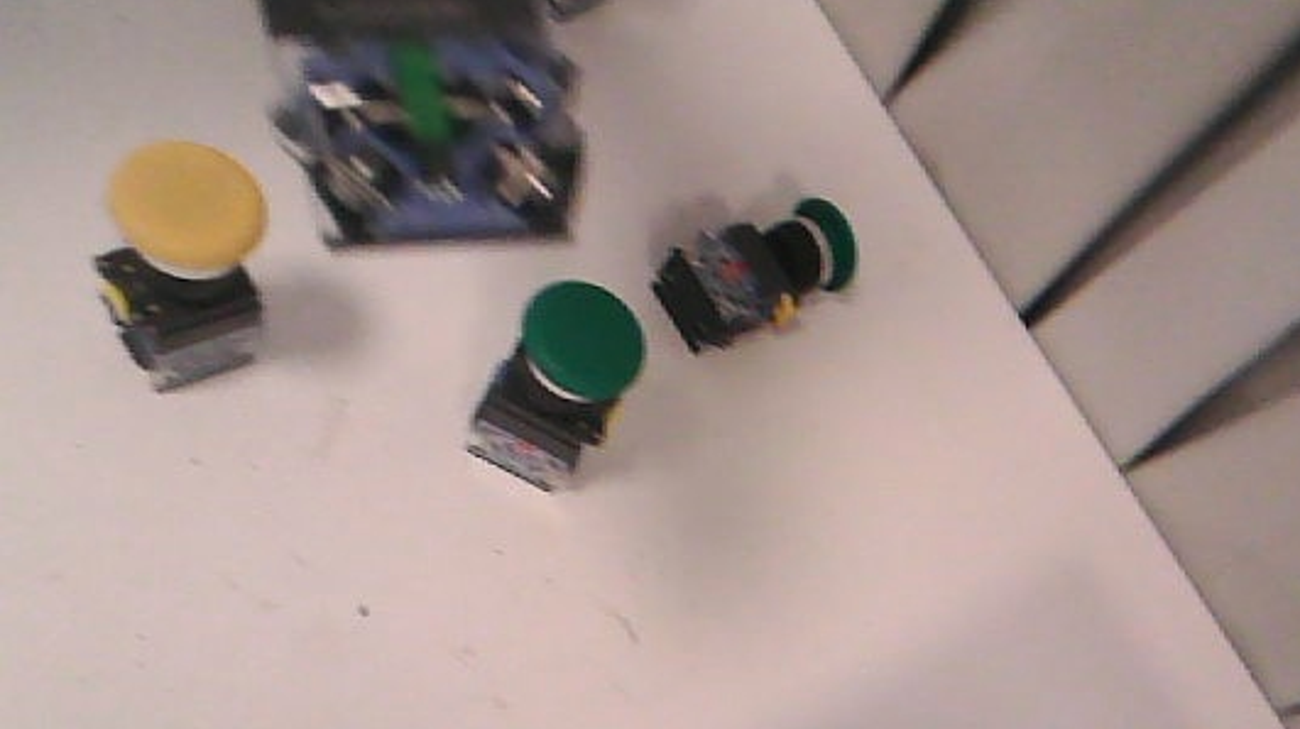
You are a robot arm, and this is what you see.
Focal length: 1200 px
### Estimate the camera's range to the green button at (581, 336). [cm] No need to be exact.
36

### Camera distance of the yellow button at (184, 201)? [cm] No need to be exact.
32

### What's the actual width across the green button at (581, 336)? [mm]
37

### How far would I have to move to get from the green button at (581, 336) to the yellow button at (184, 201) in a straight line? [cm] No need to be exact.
11

